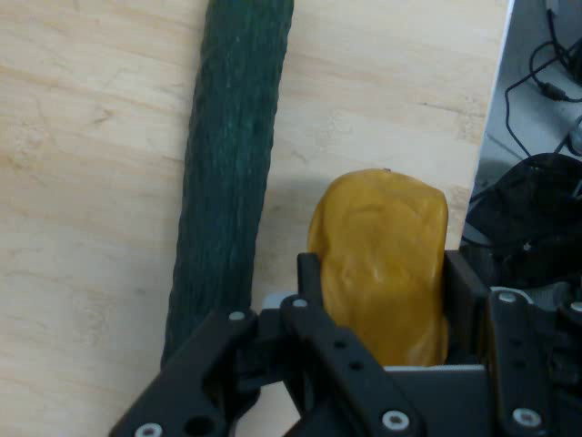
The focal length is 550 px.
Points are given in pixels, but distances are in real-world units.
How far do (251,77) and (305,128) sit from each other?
1.75 inches

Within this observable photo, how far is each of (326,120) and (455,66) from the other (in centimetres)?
7.9

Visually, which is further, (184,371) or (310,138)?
(310,138)

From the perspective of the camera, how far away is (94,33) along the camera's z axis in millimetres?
295

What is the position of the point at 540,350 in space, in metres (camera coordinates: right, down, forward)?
(0.052, 0.028, 0.116)

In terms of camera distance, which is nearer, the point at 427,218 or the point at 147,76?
the point at 427,218

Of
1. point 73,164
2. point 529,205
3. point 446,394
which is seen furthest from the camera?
point 529,205

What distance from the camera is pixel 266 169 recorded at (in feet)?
0.903

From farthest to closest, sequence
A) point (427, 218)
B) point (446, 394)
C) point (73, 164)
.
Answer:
point (73, 164) > point (427, 218) > point (446, 394)

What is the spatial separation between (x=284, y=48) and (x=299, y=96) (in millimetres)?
28

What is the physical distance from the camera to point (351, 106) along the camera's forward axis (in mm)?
302

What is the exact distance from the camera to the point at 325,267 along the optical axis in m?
0.184

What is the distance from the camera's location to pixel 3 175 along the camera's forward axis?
284mm

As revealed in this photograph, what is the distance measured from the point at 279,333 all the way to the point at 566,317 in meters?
0.073

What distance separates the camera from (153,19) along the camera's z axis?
29.7 centimetres

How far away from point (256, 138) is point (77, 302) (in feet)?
0.402

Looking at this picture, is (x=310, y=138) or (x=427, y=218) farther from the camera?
(x=310, y=138)

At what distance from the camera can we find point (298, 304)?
14.4 centimetres

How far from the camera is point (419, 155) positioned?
30.1 centimetres

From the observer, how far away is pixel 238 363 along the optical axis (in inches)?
5.39

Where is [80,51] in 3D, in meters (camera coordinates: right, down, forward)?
(-0.112, -0.088, 0.293)

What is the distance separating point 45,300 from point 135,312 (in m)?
0.045

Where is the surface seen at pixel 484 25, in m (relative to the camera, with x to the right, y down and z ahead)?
(0.108, -0.109, 0.313)
